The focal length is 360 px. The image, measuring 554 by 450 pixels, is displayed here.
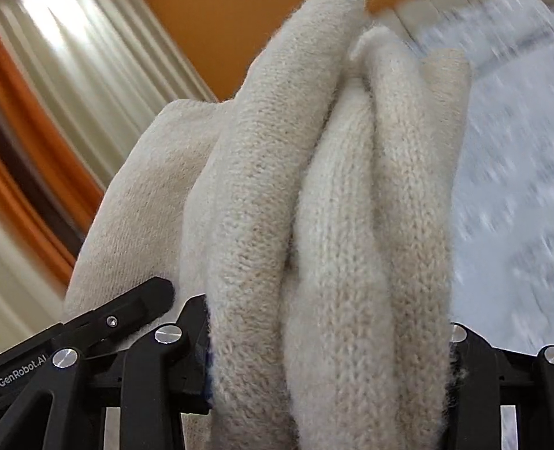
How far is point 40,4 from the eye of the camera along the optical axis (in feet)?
4.472

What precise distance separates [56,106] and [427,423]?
72.80 inches

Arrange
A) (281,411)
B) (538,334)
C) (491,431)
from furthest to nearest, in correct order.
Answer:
(538,334), (281,411), (491,431)

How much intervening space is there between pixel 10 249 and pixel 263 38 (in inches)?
74.75

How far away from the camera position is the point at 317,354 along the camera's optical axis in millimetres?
69

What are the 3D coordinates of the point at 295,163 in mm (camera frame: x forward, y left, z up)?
(88, -5, 15)

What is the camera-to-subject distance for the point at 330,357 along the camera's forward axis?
0.067 meters

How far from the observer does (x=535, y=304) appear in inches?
16.30

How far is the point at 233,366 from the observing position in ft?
0.244

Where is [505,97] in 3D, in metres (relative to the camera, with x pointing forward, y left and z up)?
(0.920, -0.731, 0.390)

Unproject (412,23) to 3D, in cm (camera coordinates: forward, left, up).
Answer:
(157.2, -70.7, 105.2)

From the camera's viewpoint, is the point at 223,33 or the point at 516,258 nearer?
the point at 516,258

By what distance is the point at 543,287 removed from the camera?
42.1cm

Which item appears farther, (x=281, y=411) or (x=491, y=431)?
(x=281, y=411)

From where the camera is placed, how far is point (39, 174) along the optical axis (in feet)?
4.221

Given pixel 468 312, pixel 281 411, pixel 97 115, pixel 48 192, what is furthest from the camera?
pixel 97 115

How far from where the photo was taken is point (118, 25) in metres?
1.861

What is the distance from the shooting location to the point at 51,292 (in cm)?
123.0

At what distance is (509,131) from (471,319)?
0.582 metres

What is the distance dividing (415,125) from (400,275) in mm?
40

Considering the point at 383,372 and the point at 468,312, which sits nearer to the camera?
the point at 383,372

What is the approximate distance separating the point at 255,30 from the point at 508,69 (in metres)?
1.600

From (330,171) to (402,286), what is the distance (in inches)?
1.24
